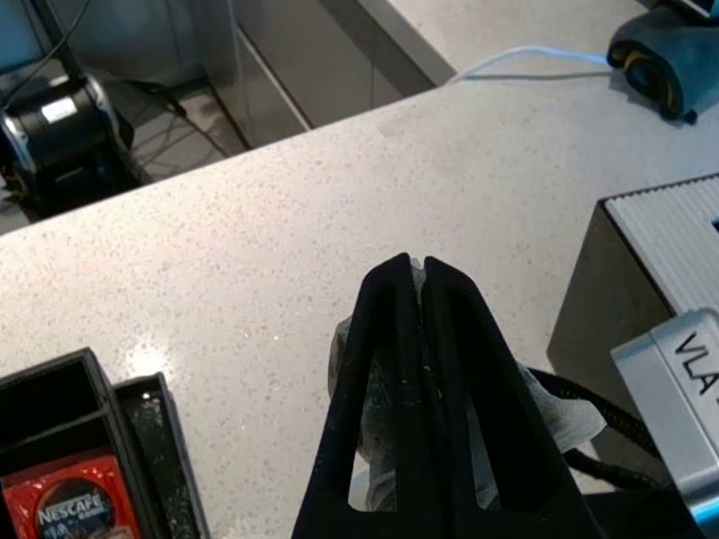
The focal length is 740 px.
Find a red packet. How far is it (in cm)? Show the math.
Pixel: (67, 500)
Edge pixels: (17, 534), (130, 496)
Size in the image = sqrt((130 - 17)^2 + (534 - 496)^2) = 119 px
Physical size ≈ 6.4 cm
Distance from the camera = focal length * physical size / size in the image = 740 * 6.4 / 119 = 39.8 cm
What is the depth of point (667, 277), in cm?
36.3
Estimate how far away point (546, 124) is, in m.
0.654
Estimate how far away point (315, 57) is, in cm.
109.7
